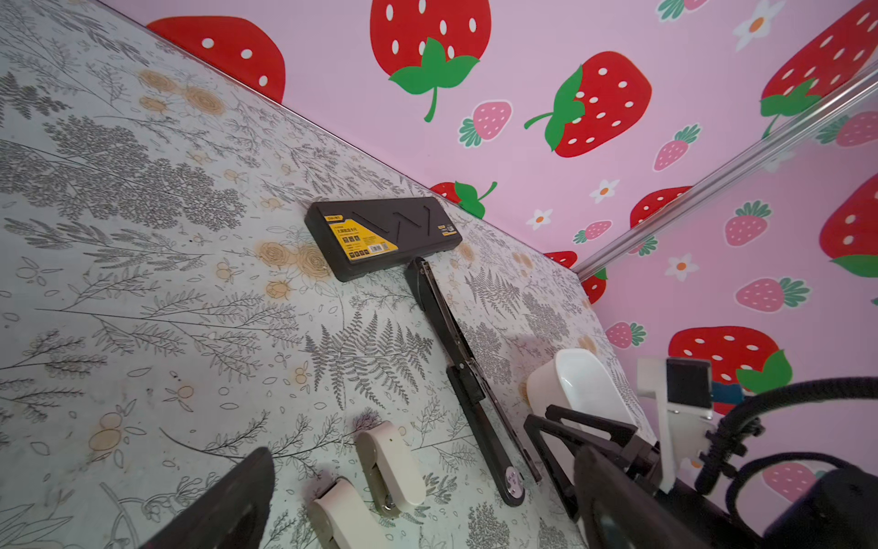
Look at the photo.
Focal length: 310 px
Comparing the beige staple remover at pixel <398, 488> with the stapler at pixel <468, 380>, the object closer to the gripper's fingertips is the beige staple remover.
Sliding the black case at pixel <409, 222> over to the beige staple remover would move it in the image in this vertical direction: down.
Pushing the beige staple remover to the black case at pixel <409, 222> moves it, in depth from the camera, farther
As viewed by the camera, the gripper fingers sit, relative to the black case at pixel <409, 222>, on the right.
